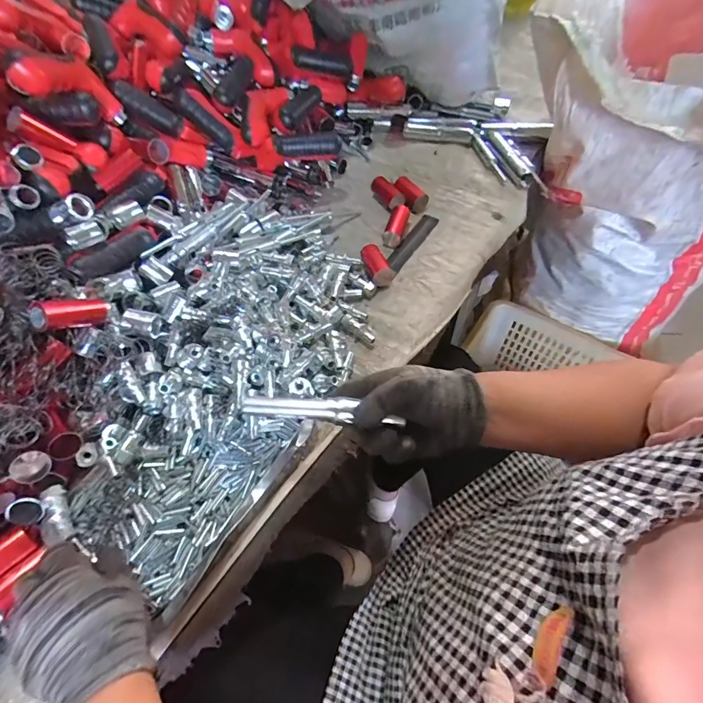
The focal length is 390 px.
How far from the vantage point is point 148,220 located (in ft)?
1.746

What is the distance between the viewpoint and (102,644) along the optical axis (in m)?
0.276

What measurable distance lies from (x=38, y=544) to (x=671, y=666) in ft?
1.611

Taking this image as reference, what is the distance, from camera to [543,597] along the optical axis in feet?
0.755

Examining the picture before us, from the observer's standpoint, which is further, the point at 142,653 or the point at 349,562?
the point at 349,562

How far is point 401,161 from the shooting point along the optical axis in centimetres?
74.9

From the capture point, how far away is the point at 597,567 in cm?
18.2

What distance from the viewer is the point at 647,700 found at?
5.75 inches

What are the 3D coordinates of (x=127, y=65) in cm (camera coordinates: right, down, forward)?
(-32.4, -41.3, 57.0)

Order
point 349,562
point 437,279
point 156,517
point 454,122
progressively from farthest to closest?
point 349,562 → point 454,122 → point 437,279 → point 156,517

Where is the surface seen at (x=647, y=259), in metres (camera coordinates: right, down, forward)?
(0.513, -0.160, 0.682)

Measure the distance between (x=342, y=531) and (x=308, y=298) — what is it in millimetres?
638

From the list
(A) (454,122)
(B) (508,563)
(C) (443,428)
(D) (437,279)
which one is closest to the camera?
(B) (508,563)

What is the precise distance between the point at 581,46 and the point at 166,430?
0.657m

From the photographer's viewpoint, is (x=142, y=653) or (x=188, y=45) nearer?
(x=142, y=653)

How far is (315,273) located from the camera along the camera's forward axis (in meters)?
0.530

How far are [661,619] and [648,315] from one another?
0.814m

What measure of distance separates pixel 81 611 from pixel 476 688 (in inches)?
10.50

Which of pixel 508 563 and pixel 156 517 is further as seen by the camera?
pixel 156 517

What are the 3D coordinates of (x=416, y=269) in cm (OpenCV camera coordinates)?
(9.4, -11.9, 57.2)

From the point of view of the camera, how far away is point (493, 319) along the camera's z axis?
0.987 meters

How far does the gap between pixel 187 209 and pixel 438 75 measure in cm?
53.4

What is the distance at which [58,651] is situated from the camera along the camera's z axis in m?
0.267
